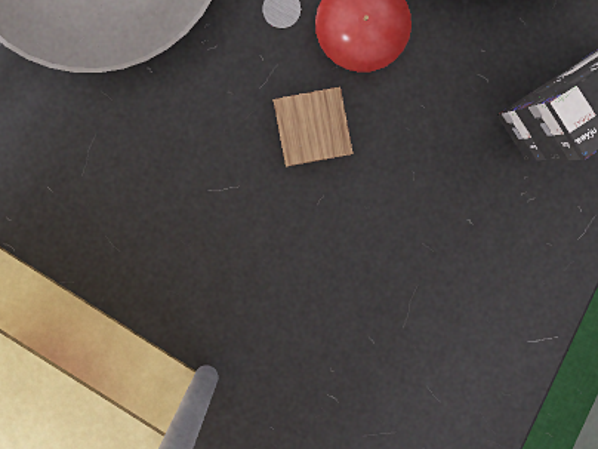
> Who's closer to the camera, point (45, 31) or point (18, 387)?
point (18, 387)
> Who's closer to the camera, the cube at (313, 126) or point (5, 394)?
point (5, 394)
> Who's closer to the camera, point (70, 437) or point (292, 159)?
point (70, 437)
> I need to know if point (236, 79) is closer than 2 metres to the camera.
yes
> Let me check the distance from the cube at (313, 126) to point (236, 79). In m, please. A rough figure will do.
0.07 metres
> Quick one: depth of point (434, 199)? In m, please. A rough figure will do.
0.88 metres
